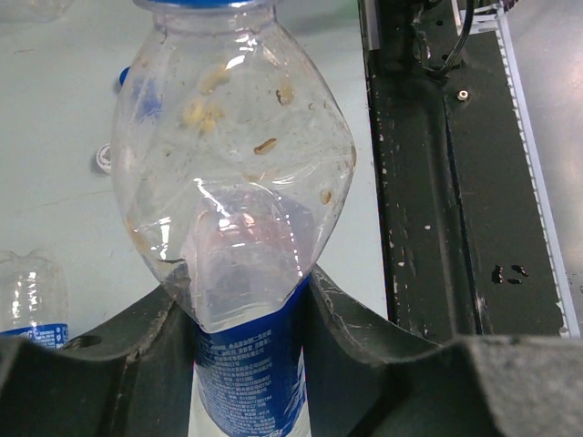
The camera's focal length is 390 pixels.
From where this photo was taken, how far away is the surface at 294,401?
12.9 centimetres
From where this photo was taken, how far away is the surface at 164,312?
9.2 centimetres
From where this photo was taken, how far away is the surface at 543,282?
31.4 centimetres
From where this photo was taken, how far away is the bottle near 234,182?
9.4 centimetres
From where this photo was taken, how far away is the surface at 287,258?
10.2 centimetres
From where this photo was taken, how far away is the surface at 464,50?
38.3 centimetres
